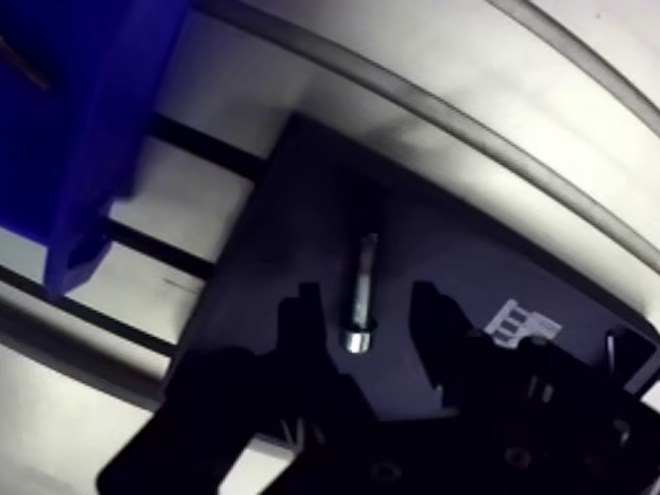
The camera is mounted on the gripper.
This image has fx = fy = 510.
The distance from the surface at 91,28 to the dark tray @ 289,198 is 96mm.
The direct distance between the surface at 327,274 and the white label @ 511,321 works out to 87mm.
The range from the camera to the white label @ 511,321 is 215mm.
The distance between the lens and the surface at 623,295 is 220mm.
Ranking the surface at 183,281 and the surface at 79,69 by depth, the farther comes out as the surface at 183,281.
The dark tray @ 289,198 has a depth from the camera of 182mm.
